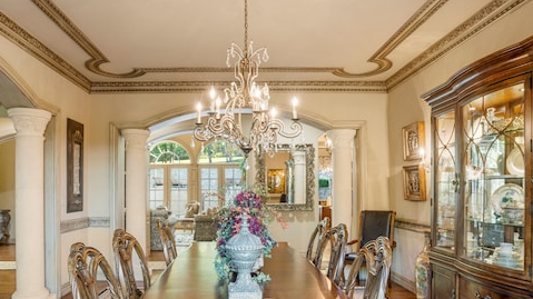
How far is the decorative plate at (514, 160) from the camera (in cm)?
250.4
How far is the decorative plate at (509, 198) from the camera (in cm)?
258.4
